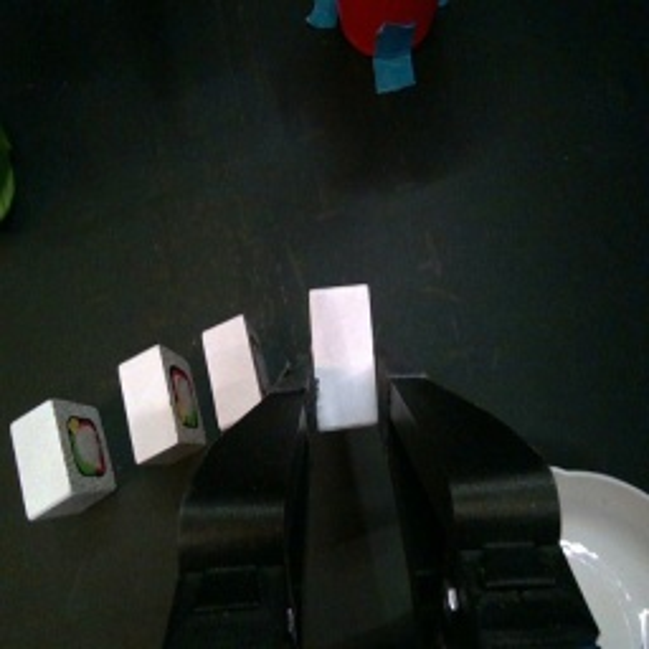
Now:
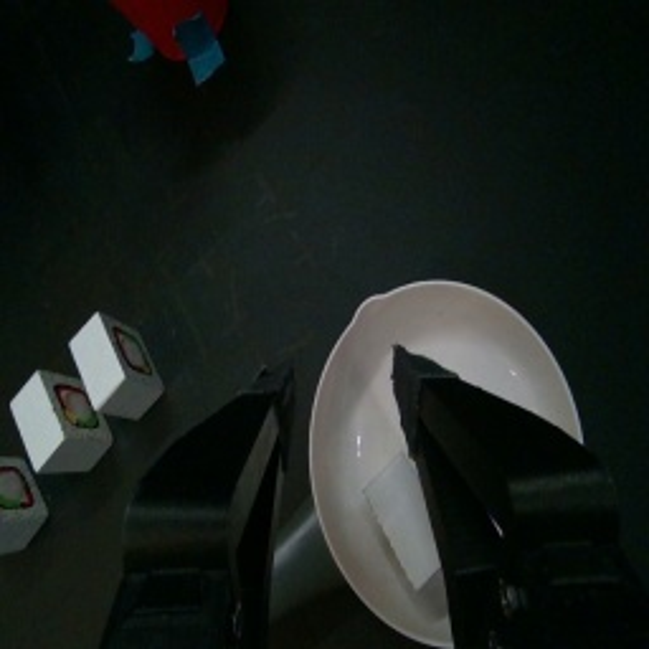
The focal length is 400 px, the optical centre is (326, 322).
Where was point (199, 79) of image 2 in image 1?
[381, 87]
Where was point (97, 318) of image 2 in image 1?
[240, 318]
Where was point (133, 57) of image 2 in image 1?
[310, 17]
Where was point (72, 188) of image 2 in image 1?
[210, 128]
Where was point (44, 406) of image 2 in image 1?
[159, 390]
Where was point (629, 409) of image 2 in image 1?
out of view
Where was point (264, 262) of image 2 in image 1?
[416, 335]
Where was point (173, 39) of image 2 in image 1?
[371, 32]
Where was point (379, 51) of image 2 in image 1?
[583, 171]
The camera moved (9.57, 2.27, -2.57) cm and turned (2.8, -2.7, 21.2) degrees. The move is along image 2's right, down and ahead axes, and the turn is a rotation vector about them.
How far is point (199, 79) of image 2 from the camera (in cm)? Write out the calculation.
In image 1: (381, 87)
Lens distortion: small, but non-square pixels can throw off triangulation
Depth ≈ 27.9 cm
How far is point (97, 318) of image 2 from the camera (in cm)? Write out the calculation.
In image 1: (240, 318)
Lens distortion: small
Corrected for the turn = (240, 318) rotated by (-2.8, 2.7, -21.2) degrees = (267, 365)
Shift in x = 267 - 97 = 170 px
Pixels from centre = 267 - 326 = -59 px
Depth = (focal length × move right - pixels from centre × move ahead) / shift = (400 × 9.57 - (-59) × (-2.57)) / 170 = (3828 - 151.63) / 170 = 3676.37 / 170 = 21.6 cm
